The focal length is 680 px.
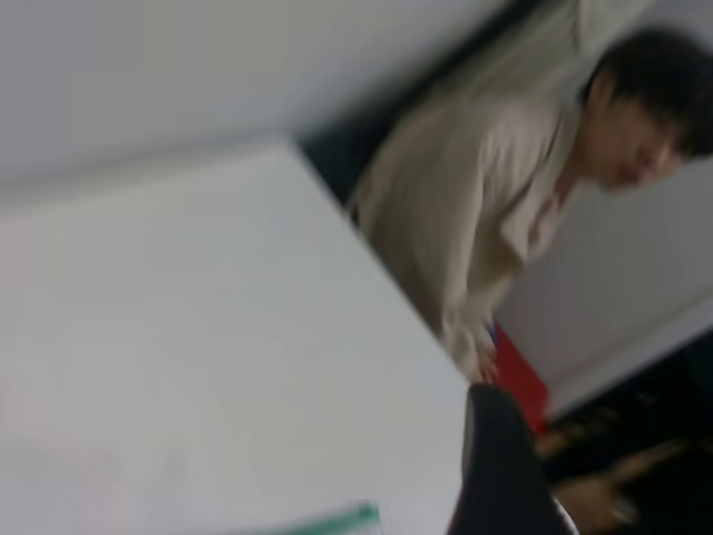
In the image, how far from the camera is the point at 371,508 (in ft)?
1.73

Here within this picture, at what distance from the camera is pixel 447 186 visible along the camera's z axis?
3.133 ft

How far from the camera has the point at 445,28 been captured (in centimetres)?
88.9

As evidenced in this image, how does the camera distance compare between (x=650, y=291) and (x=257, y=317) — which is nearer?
(x=257, y=317)

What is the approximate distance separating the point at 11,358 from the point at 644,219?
1344 millimetres

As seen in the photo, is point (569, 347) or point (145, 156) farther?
point (569, 347)

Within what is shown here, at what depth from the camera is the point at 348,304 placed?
69.3 centimetres

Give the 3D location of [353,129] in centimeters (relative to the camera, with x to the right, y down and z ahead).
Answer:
(-1.5, -20.8, 97.2)

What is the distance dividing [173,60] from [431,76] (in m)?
0.63

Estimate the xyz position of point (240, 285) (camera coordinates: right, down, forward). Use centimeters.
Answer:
(-10.4, 0.9, 57.3)

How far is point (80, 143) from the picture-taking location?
49.5 centimetres

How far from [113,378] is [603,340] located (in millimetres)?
1372

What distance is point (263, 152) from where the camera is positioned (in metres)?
0.75

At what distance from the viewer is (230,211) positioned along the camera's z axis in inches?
24.71

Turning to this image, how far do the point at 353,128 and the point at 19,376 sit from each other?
0.67 meters

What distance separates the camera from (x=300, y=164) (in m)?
0.80

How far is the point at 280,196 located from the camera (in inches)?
28.15

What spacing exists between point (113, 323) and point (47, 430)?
0.302ft

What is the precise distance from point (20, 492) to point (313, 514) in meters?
0.20

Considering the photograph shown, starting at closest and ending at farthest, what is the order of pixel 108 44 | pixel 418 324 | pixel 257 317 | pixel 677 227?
pixel 108 44
pixel 257 317
pixel 418 324
pixel 677 227

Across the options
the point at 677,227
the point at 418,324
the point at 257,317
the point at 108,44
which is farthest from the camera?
the point at 677,227

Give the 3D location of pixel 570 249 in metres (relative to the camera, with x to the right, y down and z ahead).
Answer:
(0.469, -0.060, 1.553)

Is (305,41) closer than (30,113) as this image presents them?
No
